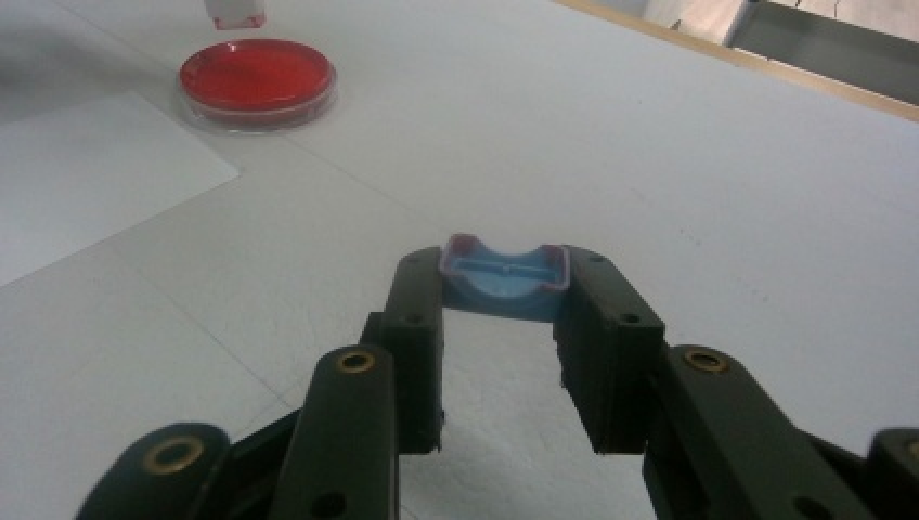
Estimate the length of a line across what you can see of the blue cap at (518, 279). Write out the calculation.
Actual size ≈ 2.3 cm
Endpoints: (439, 270), (569, 286)
Size in pixels = √((569 - 439)² + (286 - 270)²) = 131 px
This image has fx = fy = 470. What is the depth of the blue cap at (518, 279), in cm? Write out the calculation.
Depth = focal length · actual size / size in pixels = 470 · 2.3 / 131 = 8.3 cm
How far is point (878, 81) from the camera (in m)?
1.296
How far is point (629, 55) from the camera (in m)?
0.348
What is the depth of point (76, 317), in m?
0.152
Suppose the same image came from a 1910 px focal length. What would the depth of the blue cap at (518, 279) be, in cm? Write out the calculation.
Depth = focal length · actual size / size in pixels = 1910 · 2.3 / 131 = 33.5 cm
